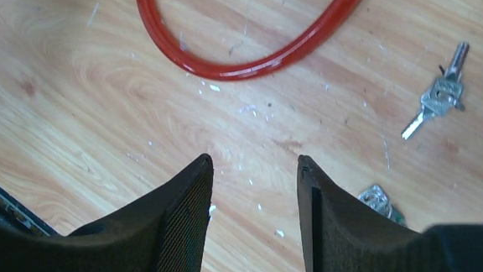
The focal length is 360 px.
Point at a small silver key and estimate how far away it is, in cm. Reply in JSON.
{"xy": [439, 99], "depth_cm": 23.4}
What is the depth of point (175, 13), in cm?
28.9
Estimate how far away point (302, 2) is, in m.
0.258
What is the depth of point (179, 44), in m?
0.291
